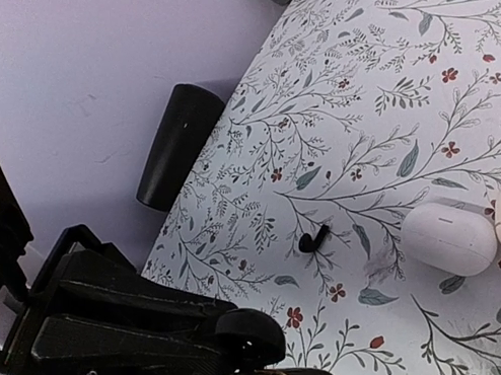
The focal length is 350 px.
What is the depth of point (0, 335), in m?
0.113
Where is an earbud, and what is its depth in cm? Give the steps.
Location: (308, 245)
Edge pixels: (299, 247), (328, 234)
Span in pixels = √((328 - 299)² + (247 - 234)²) = 32 px
Actual span ≈ 2.7 cm
Depth = focal length × actual span / span in pixels = 350 × 2.7 / 32 = 29.5 cm
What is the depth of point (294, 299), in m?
0.292
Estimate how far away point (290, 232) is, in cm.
32.7
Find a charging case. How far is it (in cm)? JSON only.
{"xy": [452, 240], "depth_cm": 18.8}
